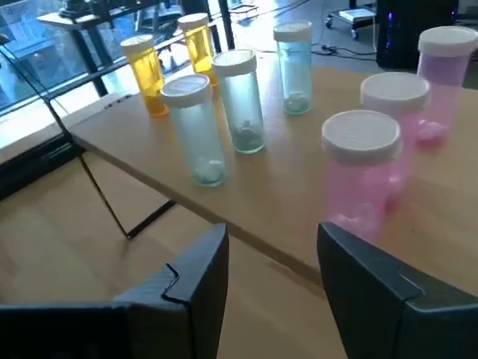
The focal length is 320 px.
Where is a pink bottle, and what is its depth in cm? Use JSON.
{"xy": [447, 44], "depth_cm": 15.6}
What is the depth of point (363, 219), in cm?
12.8
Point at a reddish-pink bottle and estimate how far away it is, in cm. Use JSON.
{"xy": [394, 91], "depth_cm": 12.5}
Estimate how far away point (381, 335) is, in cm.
6.6
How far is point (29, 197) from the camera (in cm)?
47.1
